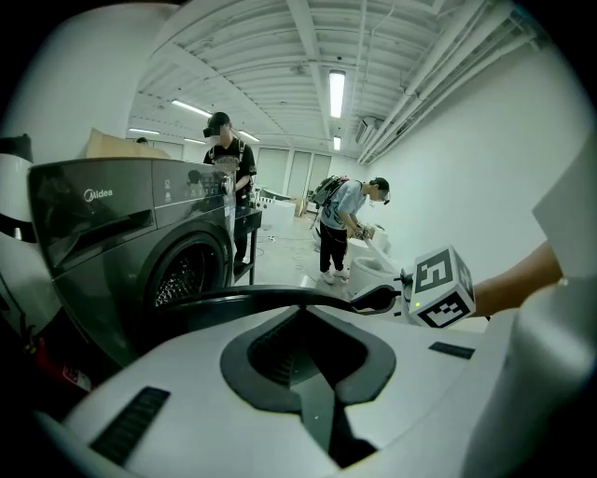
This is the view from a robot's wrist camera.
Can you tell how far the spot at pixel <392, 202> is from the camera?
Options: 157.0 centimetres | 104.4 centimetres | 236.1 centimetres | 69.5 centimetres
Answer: 236.1 centimetres
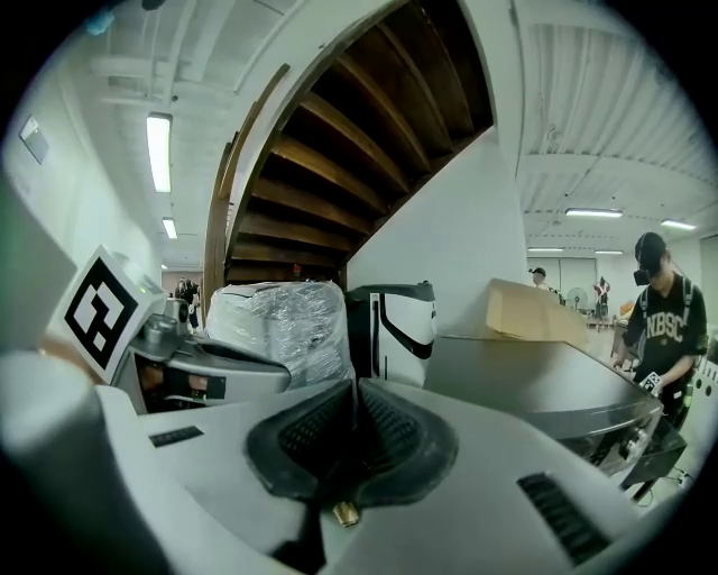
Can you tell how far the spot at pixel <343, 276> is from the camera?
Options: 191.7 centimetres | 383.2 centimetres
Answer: 191.7 centimetres
